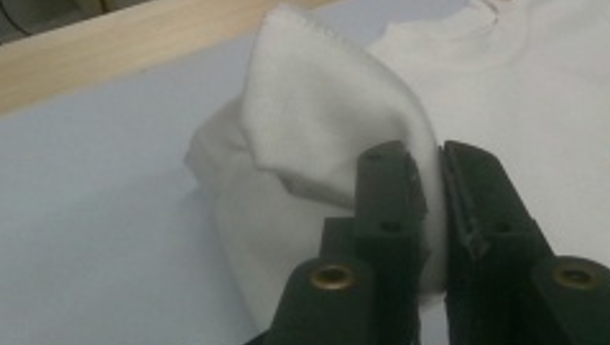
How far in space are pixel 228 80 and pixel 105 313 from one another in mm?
152

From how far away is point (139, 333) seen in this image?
228 mm

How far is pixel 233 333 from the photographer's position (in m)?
0.227

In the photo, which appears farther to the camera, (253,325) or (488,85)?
(488,85)

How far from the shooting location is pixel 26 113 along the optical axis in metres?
0.312

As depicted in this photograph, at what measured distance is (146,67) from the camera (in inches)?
13.34

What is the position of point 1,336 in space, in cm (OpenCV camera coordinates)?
(-11.5, 6.2, 22.9)

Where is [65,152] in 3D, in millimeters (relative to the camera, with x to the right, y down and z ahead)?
(-119, -11, 294)

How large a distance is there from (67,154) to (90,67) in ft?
0.328

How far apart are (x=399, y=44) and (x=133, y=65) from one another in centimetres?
17.3

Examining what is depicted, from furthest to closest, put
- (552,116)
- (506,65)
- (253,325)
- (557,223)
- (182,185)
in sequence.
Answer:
(506,65)
(552,116)
(182,185)
(557,223)
(253,325)

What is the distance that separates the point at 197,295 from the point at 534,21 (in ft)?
0.954

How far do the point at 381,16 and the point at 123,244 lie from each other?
0.749 feet

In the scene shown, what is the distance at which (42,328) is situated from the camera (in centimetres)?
23.0

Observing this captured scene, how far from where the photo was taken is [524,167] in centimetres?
28.0

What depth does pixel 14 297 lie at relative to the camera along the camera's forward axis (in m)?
0.240

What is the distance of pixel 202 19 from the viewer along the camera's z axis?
16.18 inches

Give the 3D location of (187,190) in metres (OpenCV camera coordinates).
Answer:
(-0.055, 0.008, 0.276)

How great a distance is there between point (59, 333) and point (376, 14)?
0.894 feet

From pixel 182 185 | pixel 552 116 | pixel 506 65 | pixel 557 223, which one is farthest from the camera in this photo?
pixel 506 65

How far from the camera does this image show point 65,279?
0.245m

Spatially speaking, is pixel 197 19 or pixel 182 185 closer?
pixel 182 185

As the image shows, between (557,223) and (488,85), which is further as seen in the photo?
(488,85)
